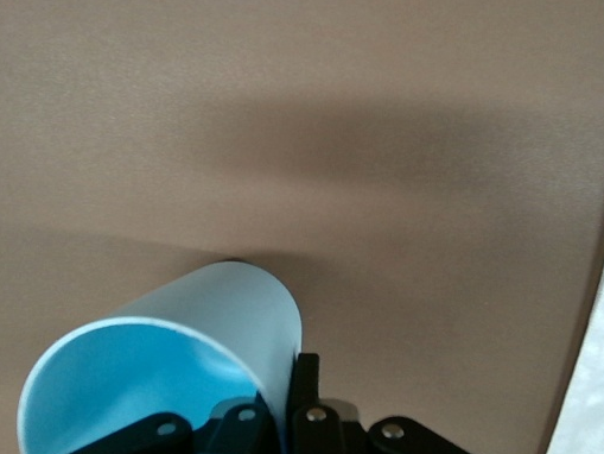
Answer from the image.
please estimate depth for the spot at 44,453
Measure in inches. 5
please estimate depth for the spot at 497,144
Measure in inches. 8
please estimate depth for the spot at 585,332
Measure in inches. 8
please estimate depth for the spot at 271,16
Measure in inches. 7
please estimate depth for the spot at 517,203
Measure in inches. 8
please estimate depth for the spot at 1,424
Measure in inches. 8
